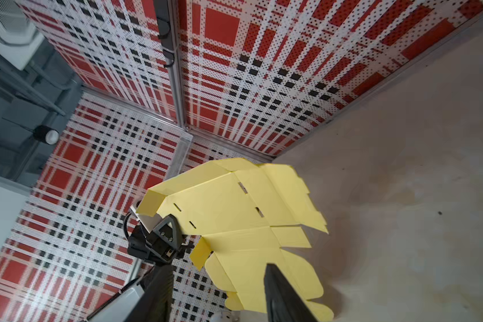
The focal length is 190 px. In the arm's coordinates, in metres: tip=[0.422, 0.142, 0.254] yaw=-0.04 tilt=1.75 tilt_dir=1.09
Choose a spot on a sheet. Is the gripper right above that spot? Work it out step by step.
Sheet: at (238, 214)
Going straight down, the gripper lands: right of the image
Gap right in the image ≈ 0.002 m
Gap up in the image ≈ 0.188 m
Image right, in the arm's axes = (cos(yaw), sin(yaw)) = (cos(-0.04), sin(-0.04)) = (0.999, -0.040)
Image up, in the arm's axes = (-sin(yaw), cos(yaw)) = (0.040, 0.999)
Move = gap right × image right + gap up × image up = 0.002 × (0.999, -0.040) + 0.188 × (0.040, 0.999) = (0.010, 0.188) m
Target = tip + move = (0.422, 0.142) + (0.010, 0.188) = (0.432, 0.330) m
Distance to move = √(0.010² + 0.188²) = 0.188 m
Lined up (within 0.02 m)? 0.188 ≥ 0.02, so no
